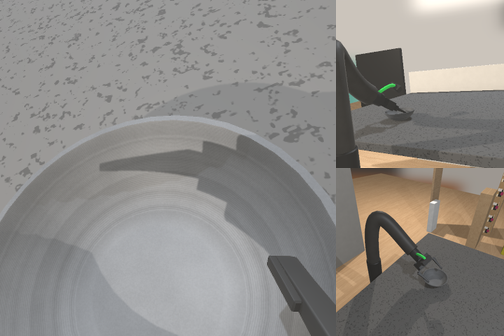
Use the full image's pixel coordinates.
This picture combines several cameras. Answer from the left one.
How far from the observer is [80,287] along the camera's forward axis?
0.482ft

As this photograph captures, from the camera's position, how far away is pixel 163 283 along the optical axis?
14.0 centimetres

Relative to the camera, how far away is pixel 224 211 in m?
0.147

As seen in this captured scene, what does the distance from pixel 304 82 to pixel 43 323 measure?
0.190 metres

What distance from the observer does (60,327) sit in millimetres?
134

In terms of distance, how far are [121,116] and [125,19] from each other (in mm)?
131

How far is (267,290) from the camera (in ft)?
0.406

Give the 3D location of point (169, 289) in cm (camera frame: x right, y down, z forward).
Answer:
(0.0, 5.4, 13.7)

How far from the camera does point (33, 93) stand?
0.263m

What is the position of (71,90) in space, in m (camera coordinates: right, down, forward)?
(-0.080, -0.065, 0.250)

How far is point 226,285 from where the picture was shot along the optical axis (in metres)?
0.133

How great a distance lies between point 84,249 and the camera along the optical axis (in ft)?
0.511
